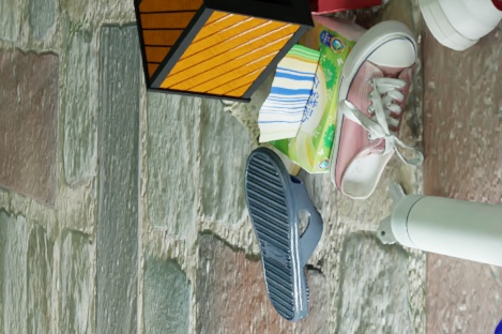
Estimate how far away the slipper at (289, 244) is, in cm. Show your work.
Edges: (264, 146), (305, 317)
Real span parallel to the image plane ≈ 24.4 cm
Span in pixels = √((305 - 264)² + (317 - 146)²) = 176 px
Focal length ≈ 980 px
Depth = focal length · real span / span in pixels = 980 · 24.4 / 176 = 135.9 cm
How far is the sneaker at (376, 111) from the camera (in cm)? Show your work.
Edges: (371, 27), (370, 196)
Real span parallel to the image plane ≈ 21.0 cm
Span in pixels = √((371 - 370)² + (196 - 27)²) = 169 px
Depth = focal length · real span / span in pixels = 980 · 21.0 / 169 = 121.8 cm
